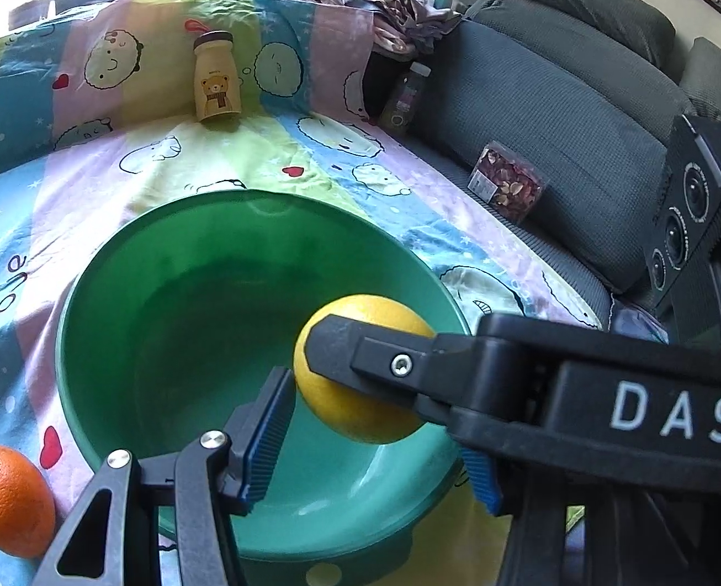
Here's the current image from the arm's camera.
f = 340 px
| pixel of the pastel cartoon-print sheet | column 115, row 186 |
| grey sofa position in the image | column 533, row 110 |
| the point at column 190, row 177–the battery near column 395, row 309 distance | not found |
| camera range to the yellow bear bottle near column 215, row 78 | 0.371 meters |
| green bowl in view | yes |
